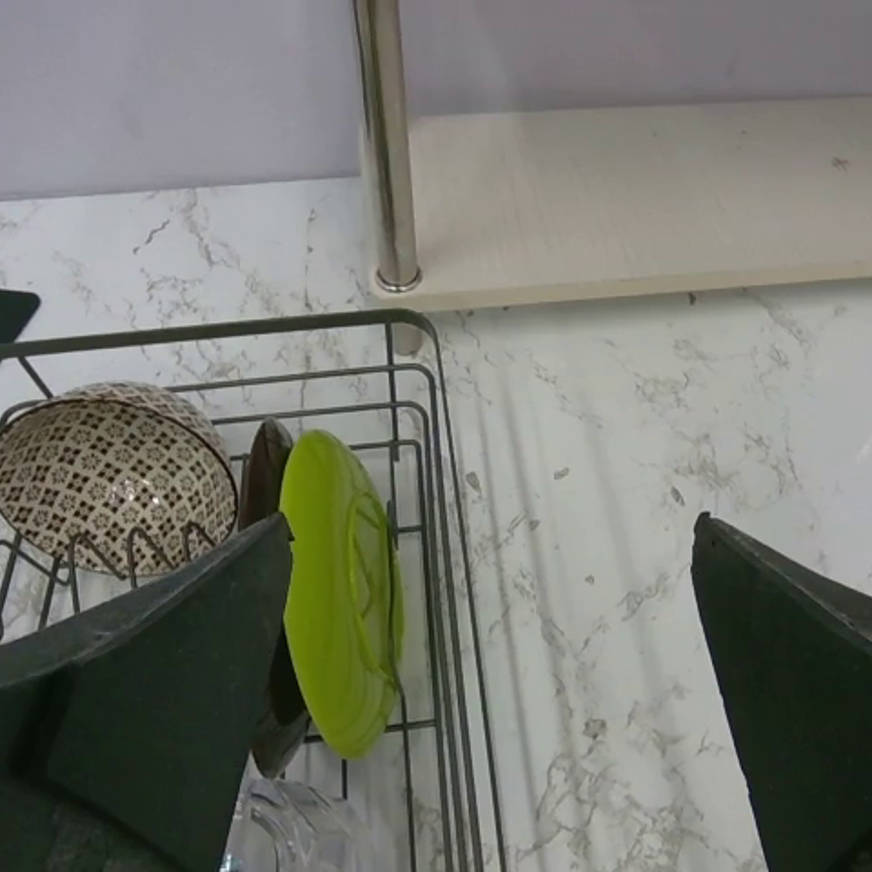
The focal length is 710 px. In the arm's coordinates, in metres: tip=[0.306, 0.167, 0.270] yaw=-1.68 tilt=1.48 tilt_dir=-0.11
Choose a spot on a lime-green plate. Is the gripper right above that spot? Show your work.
Lime-green plate: at (346, 640)
Going straight down, the gripper lands at: (505, 769)
Gap right in the picture ~ -0.061 m
Gap up in the picture ~ 0.028 m
Picture right, in the arm's axes = (cos(yaw), sin(yaw)) = (cos(-1.68), sin(-1.68)) = (-0.109, -0.994)
Picture up, in the arm's axes = (-sin(yaw), cos(yaw)) = (0.994, -0.109)
Move = gap right * picture right + gap up * picture up = -0.061 * (-0.109, -0.994) + 0.028 * (0.994, -0.109) = (0.034, 0.058) m
New position = tip + move = (0.306, 0.167) + (0.034, 0.058) = (0.340, 0.225) m
Distance to move = sqrt(0.034**2 + 0.058**2) = 0.067 m
Lined up (within 0.02 m)? 0.067 >= 0.02, so no
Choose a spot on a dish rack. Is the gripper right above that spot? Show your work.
Dish rack: at (313, 371)
Going straight down, the gripper lands at: (505, 769)
Gap right in the picture ~ -0.132 m
Gap up in the picture ~ 0.258 m
Picture right, in the arm's axes = (cos(yaw), sin(yaw)) = (cos(-1.68), sin(-1.68)) = (-0.109, -0.994)
Picture up, in the arm's axes = (-sin(yaw), cos(yaw)) = (0.994, -0.109)
Move = gap right * picture right + gap up * picture up = -0.132 * (-0.109, -0.994) + 0.258 * (0.994, -0.109) = (0.271, 0.103) m
New position = tip + move = (0.306, 0.167) + (0.271, 0.103) = (0.577, 0.270) m
Distance to move = sqrt(0.271**2 + 0.103**2) = 0.290 m
Lined up (within 0.02 m)? 0.290 >= 0.02, so no
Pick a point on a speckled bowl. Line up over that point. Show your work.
Speckled bowl: at (111, 458)
Going straight down, the gripper lands at: (505, 769)
Gap right in the picture ~ -0.195 m
Gap up in the picture ~ 0.128 m
Picture right, in the arm's axes = (cos(yaw), sin(yaw)) = (cos(-1.68), sin(-1.68)) = (-0.109, -0.994)
Picture up, in the arm's axes = (-sin(yaw), cos(yaw)) = (0.994, -0.109)
Move = gap right * picture right + gap up * picture up = -0.195 * (-0.109, -0.994) + 0.128 * (0.994, -0.109) = (0.148, 0.180) m
New position = tip + move = (0.306, 0.167) + (0.148, 0.180) = (0.454, 0.347) m
Distance to move = sqrt(0.148**2 + 0.180**2) = 0.233 m
Already lined up (within 0.02 m)? 0.233 >= 0.02, so no
